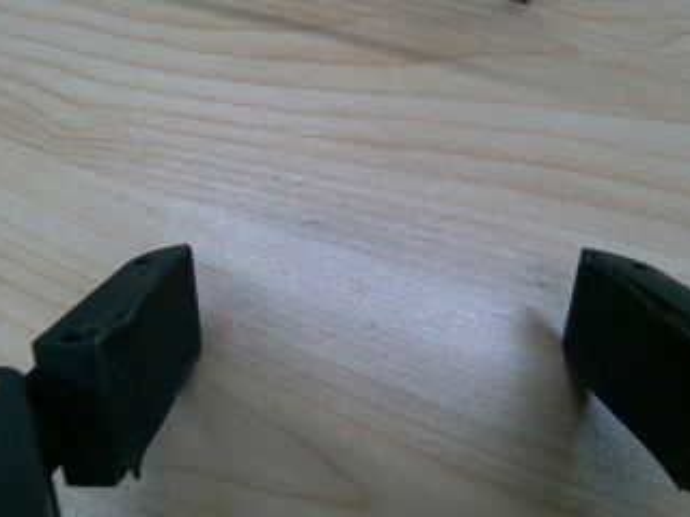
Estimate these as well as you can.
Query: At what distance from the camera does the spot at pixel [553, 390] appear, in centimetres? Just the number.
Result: 10
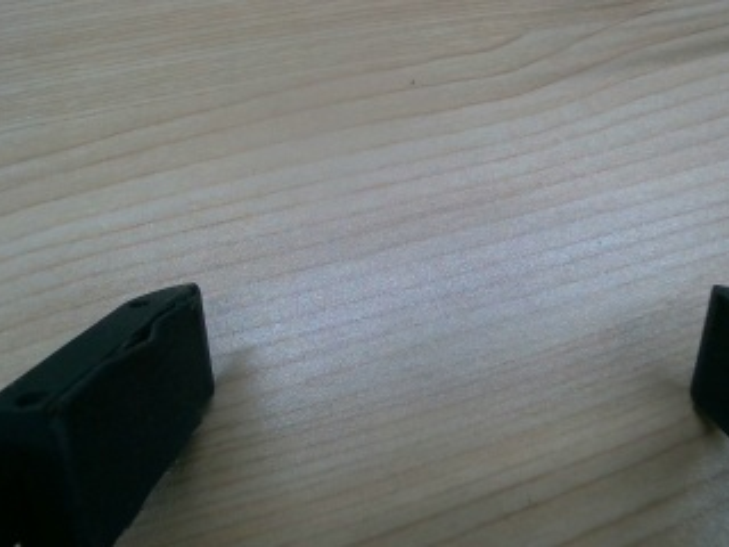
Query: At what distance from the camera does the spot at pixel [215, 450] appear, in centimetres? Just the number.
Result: 9
